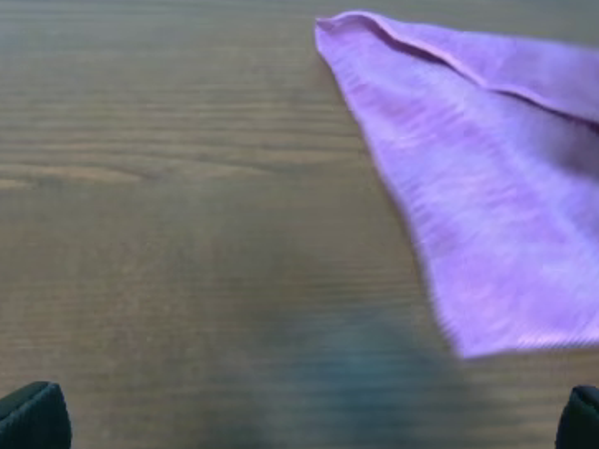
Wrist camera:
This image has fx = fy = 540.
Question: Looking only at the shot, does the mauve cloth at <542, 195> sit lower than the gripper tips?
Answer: no

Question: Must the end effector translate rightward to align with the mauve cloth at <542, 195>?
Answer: yes

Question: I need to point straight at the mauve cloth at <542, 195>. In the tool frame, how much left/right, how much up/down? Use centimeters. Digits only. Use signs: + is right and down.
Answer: [13.5, 5.0]

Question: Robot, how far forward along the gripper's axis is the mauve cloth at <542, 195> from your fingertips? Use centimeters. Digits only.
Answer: 21.6

